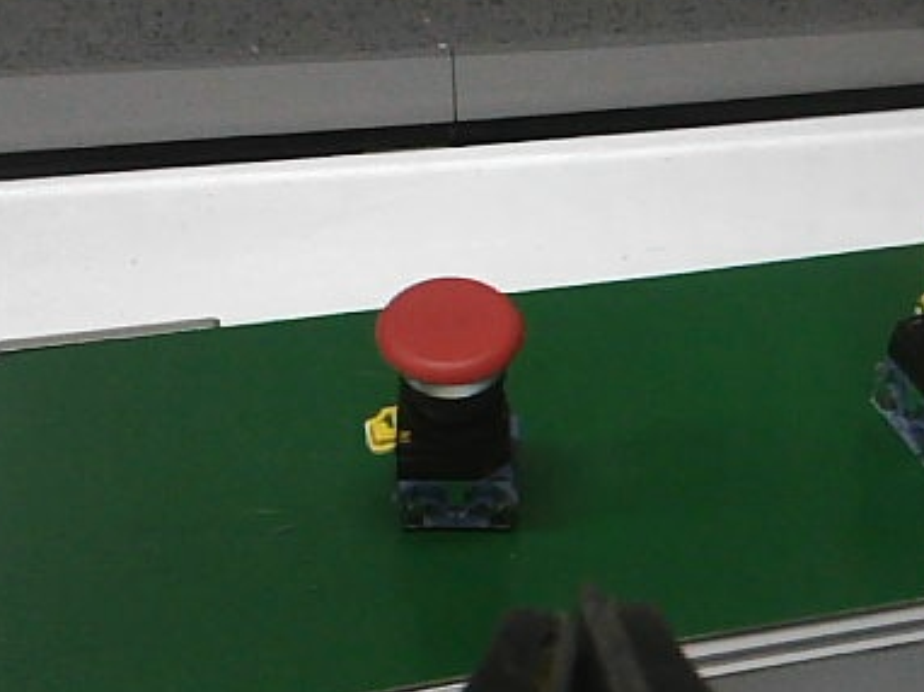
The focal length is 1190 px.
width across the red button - 38 mm
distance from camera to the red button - 305 mm
